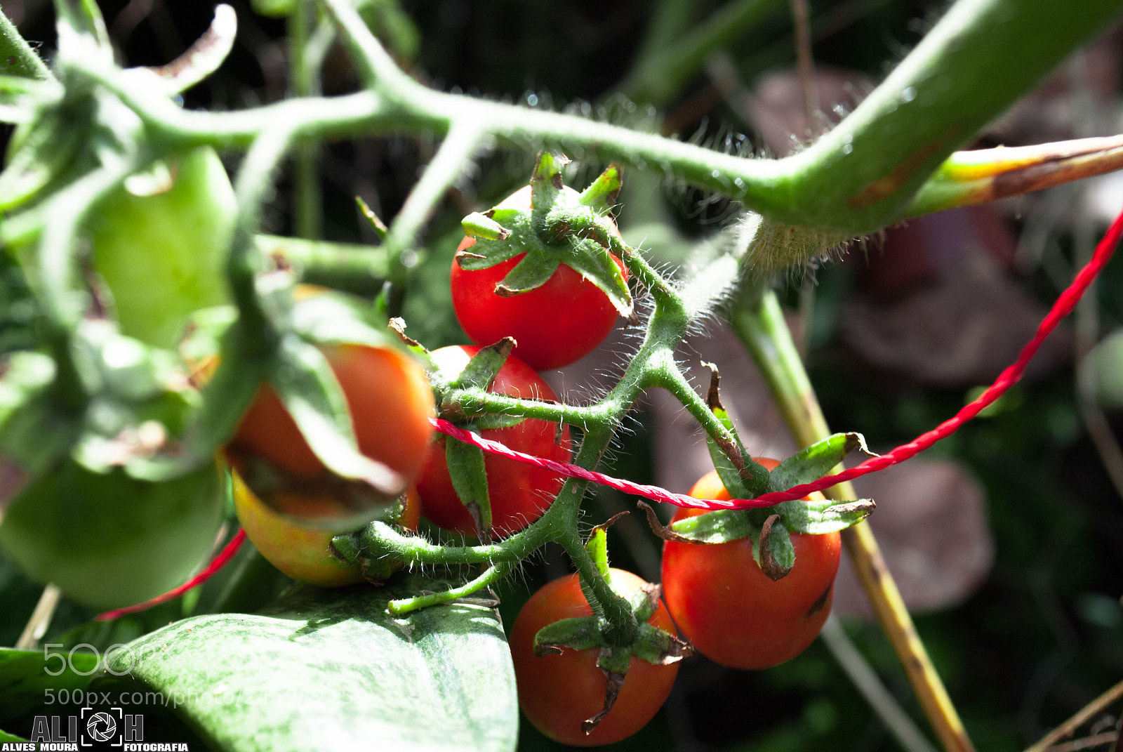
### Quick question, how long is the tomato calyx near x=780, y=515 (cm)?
3.1 cm.

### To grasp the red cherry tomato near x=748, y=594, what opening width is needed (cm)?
2.4 cm.

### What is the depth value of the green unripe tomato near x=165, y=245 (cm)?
11.4 cm.

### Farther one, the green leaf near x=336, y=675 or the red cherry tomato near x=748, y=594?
The red cherry tomato.

